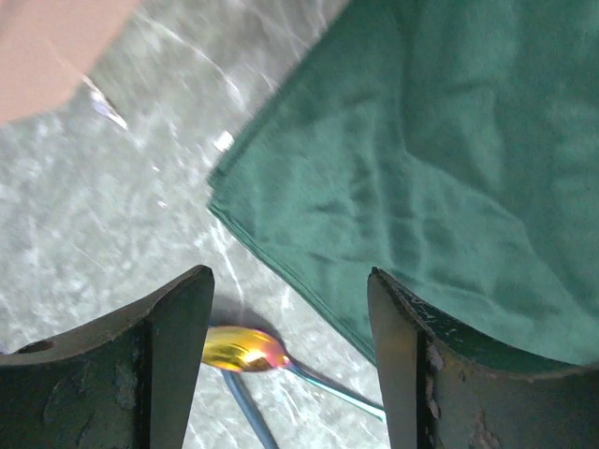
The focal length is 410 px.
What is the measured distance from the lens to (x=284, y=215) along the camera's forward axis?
0.23 meters

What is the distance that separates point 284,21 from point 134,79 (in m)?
0.09

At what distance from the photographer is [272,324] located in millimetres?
268

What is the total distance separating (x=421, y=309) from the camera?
0.330 ft

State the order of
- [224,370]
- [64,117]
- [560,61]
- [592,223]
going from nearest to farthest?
[560,61] → [592,223] → [64,117] → [224,370]

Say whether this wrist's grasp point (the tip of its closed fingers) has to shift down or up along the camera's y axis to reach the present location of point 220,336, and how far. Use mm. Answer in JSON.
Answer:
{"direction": "down", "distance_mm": 52}

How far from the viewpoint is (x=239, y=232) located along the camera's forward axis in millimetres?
246

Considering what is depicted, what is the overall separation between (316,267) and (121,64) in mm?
159

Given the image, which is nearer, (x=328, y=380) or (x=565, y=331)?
(x=565, y=331)

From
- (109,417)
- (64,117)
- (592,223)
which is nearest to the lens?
(109,417)

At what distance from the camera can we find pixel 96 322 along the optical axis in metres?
0.09

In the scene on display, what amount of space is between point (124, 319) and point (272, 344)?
18.1cm

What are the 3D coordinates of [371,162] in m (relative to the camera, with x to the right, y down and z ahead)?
(0.036, -0.032, 0.206)

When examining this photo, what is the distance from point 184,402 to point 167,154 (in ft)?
0.53

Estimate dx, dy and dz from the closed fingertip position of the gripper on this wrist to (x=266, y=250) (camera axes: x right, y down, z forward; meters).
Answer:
(-0.016, -0.003, 0.096)

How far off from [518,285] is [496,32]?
4.89 inches

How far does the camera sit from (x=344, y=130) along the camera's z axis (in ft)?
0.67

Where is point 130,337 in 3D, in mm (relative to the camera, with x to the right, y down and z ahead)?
(-35, 23, 83)

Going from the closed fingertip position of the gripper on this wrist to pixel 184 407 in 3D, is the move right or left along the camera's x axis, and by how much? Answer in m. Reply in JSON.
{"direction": "left", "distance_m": 0.029}

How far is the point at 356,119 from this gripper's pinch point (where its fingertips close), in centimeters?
9.2

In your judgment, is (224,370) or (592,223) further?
(224,370)

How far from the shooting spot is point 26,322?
1.147ft

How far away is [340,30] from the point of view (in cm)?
18.5

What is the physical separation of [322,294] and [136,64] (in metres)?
0.17

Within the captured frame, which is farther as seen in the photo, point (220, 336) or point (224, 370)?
point (224, 370)

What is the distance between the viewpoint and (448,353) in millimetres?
72

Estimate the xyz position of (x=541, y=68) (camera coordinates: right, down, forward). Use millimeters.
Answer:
(102, -66, 168)
